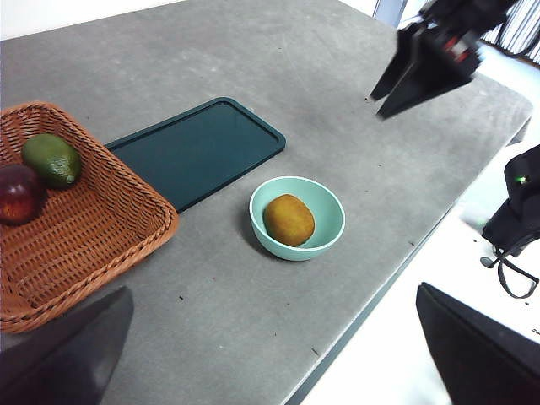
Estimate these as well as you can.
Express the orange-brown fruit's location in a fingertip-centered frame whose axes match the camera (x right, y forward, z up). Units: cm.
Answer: [1.5, 35.2, 0.9]
